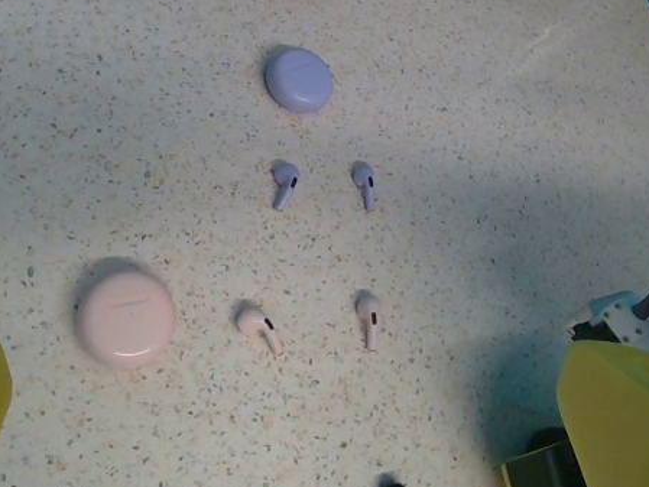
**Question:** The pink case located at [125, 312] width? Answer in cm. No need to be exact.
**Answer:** 5

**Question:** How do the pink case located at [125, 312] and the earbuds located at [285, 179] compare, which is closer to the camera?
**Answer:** pink case

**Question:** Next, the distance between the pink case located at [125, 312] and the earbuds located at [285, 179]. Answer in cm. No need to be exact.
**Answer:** 13

